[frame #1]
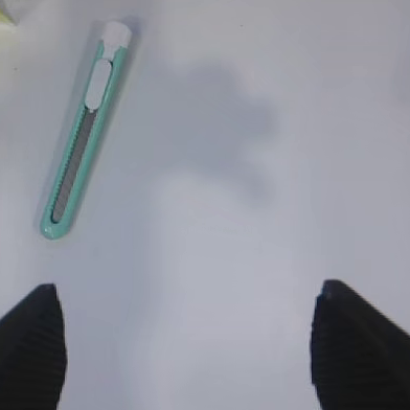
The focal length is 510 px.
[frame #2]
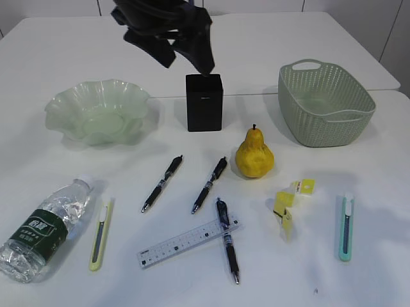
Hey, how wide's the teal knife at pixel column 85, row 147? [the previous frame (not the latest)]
0.016 m

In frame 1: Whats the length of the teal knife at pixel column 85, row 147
0.127 m

